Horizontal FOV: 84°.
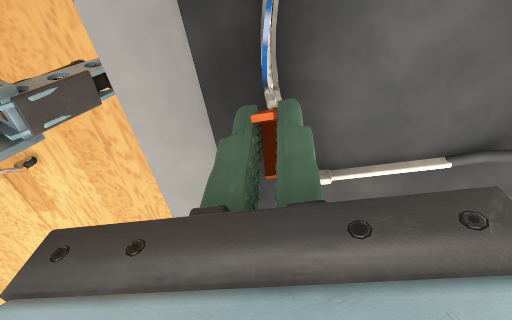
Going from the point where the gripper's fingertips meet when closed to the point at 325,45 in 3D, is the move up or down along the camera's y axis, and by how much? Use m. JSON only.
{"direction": "up", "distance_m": 0.042}

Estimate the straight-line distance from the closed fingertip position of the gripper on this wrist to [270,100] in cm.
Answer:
1.7

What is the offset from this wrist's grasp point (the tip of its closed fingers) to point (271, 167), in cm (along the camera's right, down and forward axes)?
(0.0, 2.5, -1.0)

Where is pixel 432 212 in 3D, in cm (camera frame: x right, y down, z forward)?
(3.5, 1.1, 5.8)

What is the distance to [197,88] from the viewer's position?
0.18m

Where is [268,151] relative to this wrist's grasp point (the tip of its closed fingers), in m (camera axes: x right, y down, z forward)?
(-0.001, 0.017, -0.006)

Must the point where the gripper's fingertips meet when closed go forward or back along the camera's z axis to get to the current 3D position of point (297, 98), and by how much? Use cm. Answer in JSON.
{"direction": "forward", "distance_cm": 3.0}

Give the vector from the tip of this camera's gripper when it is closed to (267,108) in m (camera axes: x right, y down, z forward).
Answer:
(0.000, -0.012, 0.036)

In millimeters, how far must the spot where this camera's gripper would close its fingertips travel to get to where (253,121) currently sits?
31

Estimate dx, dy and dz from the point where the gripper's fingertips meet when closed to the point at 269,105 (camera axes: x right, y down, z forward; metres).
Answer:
(0.000, -0.010, 0.014)

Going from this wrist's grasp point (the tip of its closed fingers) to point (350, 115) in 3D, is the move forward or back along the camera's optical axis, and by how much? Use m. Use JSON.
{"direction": "forward", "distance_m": 0.035}

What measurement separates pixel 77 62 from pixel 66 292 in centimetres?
65.3

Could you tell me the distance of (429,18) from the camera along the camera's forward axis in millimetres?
149

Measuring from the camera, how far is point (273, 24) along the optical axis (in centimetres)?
14.7

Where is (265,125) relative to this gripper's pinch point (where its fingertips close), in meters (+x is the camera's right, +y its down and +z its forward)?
(-0.003, 0.004, -0.003)

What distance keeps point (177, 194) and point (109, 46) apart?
12.4cm

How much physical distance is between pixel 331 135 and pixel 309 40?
0.214 ft

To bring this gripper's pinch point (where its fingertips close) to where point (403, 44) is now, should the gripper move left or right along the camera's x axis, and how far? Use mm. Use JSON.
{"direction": "right", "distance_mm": 73}

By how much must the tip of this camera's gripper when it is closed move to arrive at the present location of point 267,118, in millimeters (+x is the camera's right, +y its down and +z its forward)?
(-3, 4, -30)

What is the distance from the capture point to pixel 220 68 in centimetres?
17.3
